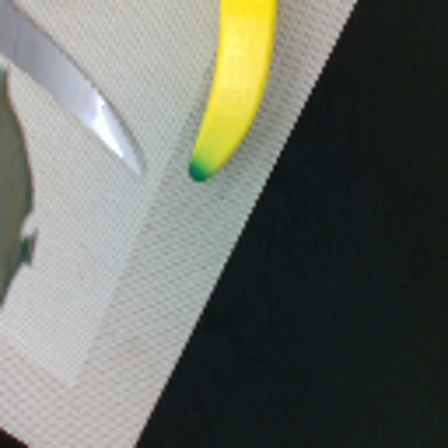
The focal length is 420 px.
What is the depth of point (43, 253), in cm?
22.7
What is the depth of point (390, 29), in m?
0.18
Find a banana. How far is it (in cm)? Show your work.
Position in the image: (246, 26)
Endpoints: (215, 86), (260, 95)
Span in the image = sqrt((260 - 215)**2 + (95 - 86)**2) = 46 px
Real span ~ 1.9 cm
Distance from the camera = focal length * real span / span in the image = 420 * 1.9 / 46 = 17.3 cm
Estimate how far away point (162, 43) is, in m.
0.19
